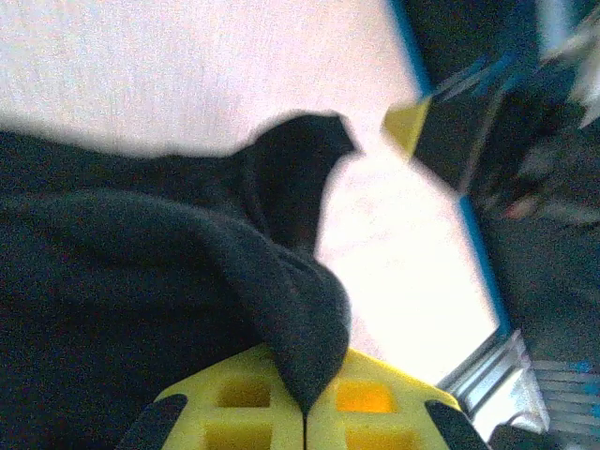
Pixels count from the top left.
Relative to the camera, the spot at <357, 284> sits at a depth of 0.46 metres.
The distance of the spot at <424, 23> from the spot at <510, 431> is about 0.68 metres.
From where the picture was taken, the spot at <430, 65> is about 0.70 metres away.
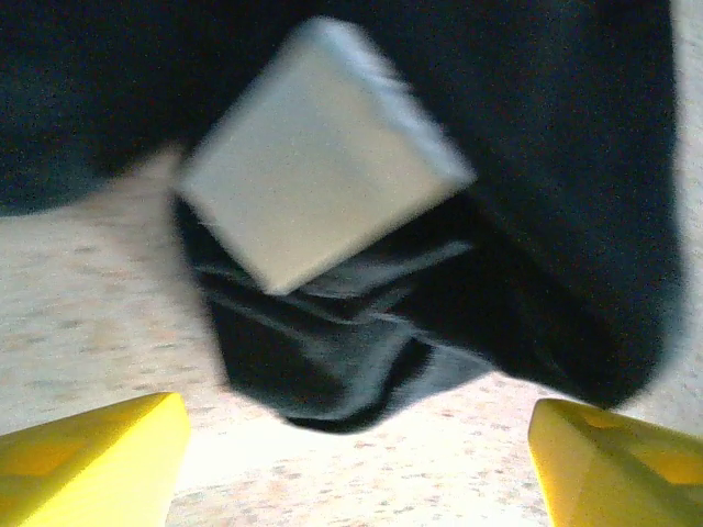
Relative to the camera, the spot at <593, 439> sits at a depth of 0.07 metres.
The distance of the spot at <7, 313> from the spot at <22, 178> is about 0.04 metres.
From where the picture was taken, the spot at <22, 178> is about 0.11 metres away.
